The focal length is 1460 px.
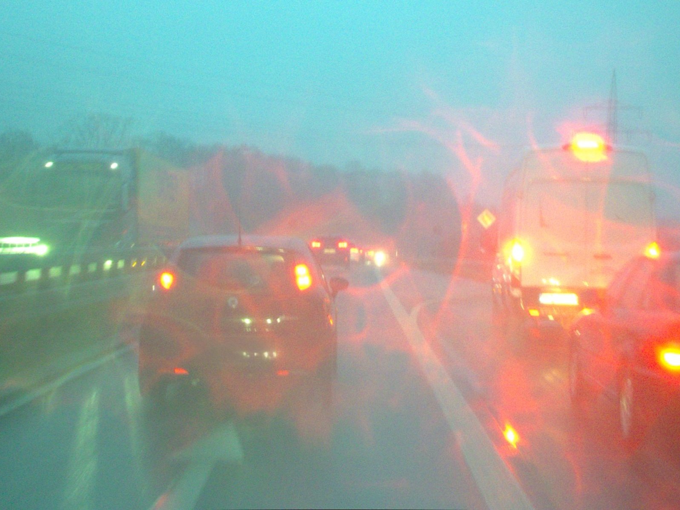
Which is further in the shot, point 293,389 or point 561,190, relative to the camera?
point 561,190

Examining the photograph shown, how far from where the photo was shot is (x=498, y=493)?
8.52 m

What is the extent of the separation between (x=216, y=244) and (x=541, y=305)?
862 centimetres

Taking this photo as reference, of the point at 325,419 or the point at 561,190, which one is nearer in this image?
the point at 325,419

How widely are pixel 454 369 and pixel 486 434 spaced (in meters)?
5.41

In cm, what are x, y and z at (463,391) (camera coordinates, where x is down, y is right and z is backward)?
(126, 115, -1354)

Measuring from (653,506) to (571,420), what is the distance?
10178 mm

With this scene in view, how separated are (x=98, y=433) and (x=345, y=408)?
73.8 inches

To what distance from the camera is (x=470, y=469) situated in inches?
370

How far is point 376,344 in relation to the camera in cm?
1124

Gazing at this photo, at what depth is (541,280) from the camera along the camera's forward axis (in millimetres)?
18911

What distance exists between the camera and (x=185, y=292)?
11.1 meters

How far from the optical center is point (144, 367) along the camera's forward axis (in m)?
11.1

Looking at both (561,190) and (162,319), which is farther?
(561,190)

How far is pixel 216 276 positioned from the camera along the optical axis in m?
11.1

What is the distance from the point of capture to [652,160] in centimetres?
1890

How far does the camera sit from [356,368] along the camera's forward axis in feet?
36.4

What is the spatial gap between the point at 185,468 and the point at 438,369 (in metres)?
4.97

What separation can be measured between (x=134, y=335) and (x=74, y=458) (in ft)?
6.23

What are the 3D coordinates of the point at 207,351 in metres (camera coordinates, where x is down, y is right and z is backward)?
(0.73, -1.01, -11.06)

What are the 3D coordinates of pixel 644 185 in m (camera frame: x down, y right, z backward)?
(-0.90, 3.96, -18.91)
